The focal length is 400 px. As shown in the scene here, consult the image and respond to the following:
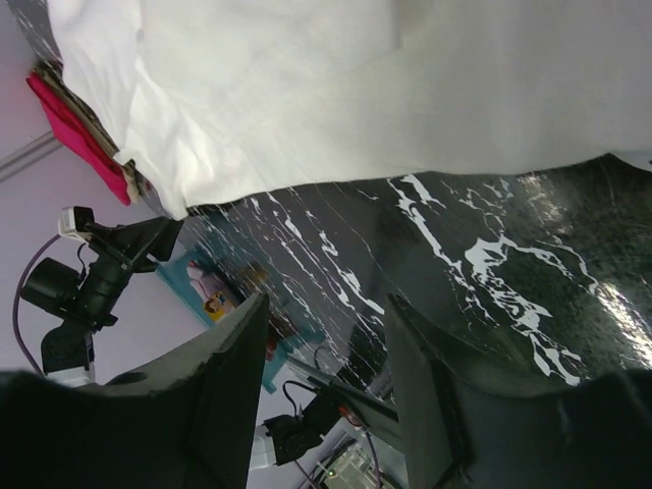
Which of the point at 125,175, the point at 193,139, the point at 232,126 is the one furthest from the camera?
the point at 125,175

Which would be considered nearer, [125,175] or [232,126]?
[232,126]

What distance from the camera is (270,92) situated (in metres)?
0.170

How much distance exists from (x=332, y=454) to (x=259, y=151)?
104.6 cm

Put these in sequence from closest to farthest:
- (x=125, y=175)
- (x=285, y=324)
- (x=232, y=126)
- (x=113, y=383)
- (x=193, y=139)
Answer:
1. (x=113, y=383)
2. (x=232, y=126)
3. (x=193, y=139)
4. (x=285, y=324)
5. (x=125, y=175)

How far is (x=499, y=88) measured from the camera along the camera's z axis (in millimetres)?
92

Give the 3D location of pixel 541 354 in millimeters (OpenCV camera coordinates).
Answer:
(98, 49, 184)

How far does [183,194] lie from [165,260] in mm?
200

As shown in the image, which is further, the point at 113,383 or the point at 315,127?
the point at 315,127

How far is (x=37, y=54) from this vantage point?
2.036 feet

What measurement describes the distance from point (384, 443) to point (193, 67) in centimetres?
70.8

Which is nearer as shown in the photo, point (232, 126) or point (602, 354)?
point (602, 354)

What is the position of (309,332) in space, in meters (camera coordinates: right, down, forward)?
(-0.028, 0.114, 0.543)

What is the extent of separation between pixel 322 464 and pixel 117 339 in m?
0.614

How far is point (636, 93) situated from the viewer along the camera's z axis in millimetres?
73

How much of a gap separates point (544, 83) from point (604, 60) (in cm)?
1.2

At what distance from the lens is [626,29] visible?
0.224 ft

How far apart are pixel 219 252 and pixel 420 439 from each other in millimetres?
563

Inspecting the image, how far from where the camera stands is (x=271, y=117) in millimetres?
185

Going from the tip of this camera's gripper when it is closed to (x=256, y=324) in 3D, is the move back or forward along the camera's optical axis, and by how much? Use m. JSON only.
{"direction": "back", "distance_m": 0.023}

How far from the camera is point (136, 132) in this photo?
435mm

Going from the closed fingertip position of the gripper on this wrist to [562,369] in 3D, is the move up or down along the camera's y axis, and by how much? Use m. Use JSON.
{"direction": "down", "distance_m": 0.035}

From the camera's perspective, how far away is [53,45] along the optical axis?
1.620 ft

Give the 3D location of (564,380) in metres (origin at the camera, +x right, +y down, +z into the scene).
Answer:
(0.110, 0.061, 0.184)

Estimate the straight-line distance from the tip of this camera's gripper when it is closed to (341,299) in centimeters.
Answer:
19.4

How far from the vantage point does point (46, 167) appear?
2.845ft

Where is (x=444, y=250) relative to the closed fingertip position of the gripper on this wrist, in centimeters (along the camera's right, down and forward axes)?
(5.5, -1.9, 3.5)
